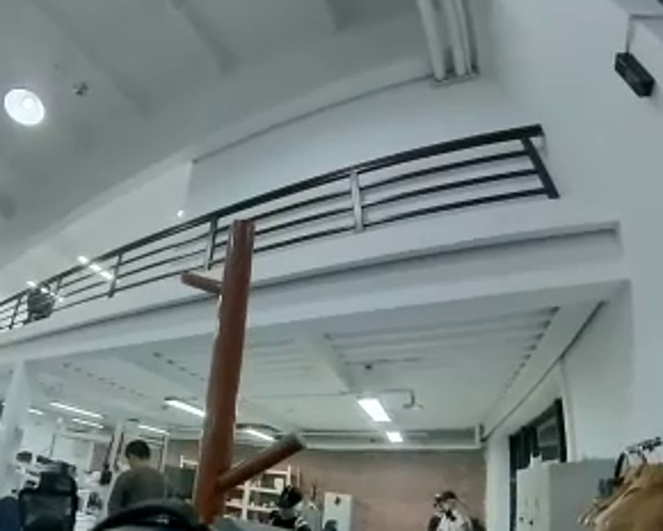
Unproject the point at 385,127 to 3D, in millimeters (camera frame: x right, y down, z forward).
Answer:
(511, -1238, 3256)

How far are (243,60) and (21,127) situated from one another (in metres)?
3.65

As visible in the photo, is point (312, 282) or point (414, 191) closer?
point (312, 282)

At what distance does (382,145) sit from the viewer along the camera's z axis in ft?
10.22

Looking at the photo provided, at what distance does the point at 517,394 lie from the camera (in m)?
3.95

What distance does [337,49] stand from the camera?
3.79 m

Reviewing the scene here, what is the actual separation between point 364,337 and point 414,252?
118.5cm

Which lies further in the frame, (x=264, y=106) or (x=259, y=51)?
(x=259, y=51)

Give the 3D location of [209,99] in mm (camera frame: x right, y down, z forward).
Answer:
(-1416, -2180, 4208)

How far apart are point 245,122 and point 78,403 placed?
17.175 feet

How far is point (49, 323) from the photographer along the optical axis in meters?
2.92

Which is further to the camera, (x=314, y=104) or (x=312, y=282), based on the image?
(x=314, y=104)

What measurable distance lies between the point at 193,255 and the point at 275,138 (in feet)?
5.26

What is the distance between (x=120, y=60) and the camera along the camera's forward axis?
12.694 feet

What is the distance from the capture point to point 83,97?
408.6cm

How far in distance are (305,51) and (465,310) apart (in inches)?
141.73

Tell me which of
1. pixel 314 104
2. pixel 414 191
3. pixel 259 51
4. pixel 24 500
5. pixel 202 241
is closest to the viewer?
pixel 24 500

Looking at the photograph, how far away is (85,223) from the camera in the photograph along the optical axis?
189.22 inches

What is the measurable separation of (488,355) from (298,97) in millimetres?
3143

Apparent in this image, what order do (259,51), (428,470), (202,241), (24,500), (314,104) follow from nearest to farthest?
(24,500) → (202,241) → (314,104) → (259,51) → (428,470)

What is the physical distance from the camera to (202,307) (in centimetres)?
240.1

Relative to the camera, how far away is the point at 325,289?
2.17 metres

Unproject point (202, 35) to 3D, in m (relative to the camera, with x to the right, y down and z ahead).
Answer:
(-1.355, -2.905, 3.876)
